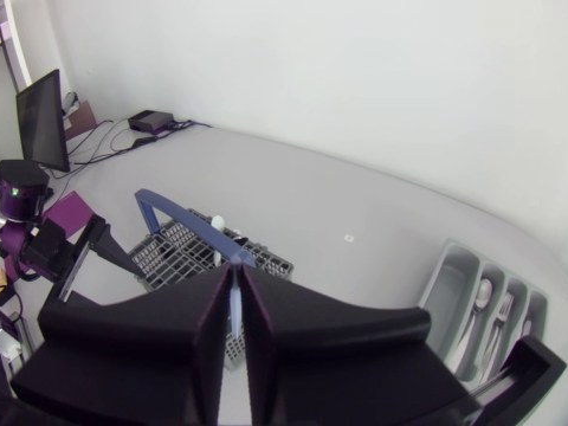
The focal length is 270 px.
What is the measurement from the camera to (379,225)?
559 millimetres

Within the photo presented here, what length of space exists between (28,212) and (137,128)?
0.991 meters

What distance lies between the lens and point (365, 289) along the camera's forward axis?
0.447 m

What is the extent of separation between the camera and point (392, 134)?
63.6 centimetres

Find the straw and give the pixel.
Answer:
(234, 310)

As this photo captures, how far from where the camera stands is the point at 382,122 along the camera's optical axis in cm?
63.0

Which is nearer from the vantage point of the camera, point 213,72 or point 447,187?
point 447,187

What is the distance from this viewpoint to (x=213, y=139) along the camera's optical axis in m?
0.914

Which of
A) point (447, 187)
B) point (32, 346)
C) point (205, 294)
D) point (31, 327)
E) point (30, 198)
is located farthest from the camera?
point (447, 187)

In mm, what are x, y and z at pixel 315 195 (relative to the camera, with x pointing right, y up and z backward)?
(76, 41, -645)

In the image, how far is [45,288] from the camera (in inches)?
16.79

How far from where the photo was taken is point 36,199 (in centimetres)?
21.0

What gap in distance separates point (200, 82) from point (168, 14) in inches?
12.37

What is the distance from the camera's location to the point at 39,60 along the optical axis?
1.387 metres

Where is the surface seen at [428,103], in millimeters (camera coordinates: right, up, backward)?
(350, 244, -528)

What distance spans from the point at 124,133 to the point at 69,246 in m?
1.063

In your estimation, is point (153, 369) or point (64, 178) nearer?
point (153, 369)

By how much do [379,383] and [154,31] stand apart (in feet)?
4.033

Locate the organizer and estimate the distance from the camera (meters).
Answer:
[449, 266], 0.451 meters
